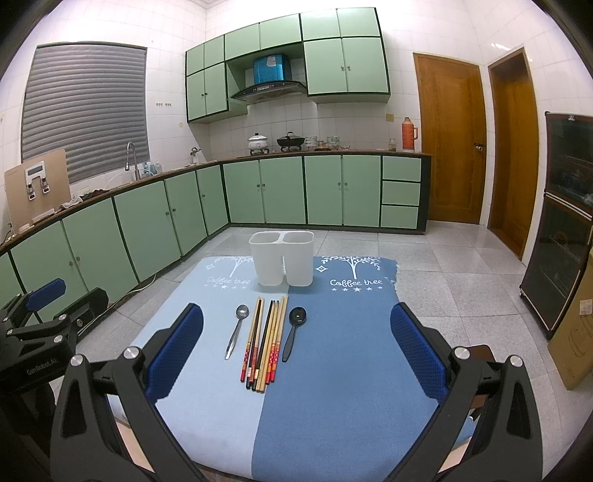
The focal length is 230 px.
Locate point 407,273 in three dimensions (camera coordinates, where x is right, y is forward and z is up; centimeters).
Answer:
(77.3, 145.3, -22.0)

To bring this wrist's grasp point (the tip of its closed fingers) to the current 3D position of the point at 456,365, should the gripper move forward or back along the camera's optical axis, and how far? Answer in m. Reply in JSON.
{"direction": "back", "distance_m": 0.070}

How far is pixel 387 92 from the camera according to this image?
1.63 m

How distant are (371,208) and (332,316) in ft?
5.86

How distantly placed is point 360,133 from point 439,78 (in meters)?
1.25

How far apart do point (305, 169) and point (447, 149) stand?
1.67 meters

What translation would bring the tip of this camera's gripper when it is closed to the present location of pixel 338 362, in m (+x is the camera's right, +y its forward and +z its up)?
(0.069, 0.214, -0.168)

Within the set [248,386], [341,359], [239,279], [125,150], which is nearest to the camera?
[248,386]

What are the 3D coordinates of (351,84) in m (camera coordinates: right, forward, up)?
(0.503, 1.695, 1.461)

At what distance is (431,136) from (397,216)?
3.585 feet

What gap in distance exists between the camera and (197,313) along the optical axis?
0.10 metres

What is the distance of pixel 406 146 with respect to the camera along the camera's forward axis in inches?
72.40

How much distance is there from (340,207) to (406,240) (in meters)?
0.71

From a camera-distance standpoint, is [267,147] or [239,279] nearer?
[239,279]

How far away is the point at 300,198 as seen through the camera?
223.1 centimetres

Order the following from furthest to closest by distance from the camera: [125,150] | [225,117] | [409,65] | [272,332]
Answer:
1. [225,117]
2. [409,65]
3. [125,150]
4. [272,332]

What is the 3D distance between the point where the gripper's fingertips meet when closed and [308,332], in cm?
31.9

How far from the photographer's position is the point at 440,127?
194.0 cm

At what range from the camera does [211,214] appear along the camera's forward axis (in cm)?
224.6

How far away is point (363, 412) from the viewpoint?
0.815 feet

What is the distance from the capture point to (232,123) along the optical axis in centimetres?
260.6

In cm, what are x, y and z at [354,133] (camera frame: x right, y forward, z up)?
(63.4, 227.9, 121.3)

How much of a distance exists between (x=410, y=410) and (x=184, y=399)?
350 millimetres

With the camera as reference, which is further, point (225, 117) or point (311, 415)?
point (225, 117)

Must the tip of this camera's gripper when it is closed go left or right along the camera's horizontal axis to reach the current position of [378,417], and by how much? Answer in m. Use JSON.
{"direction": "right", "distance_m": 0.115}

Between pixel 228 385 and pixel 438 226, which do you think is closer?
pixel 228 385

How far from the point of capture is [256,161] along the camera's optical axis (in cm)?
219.5
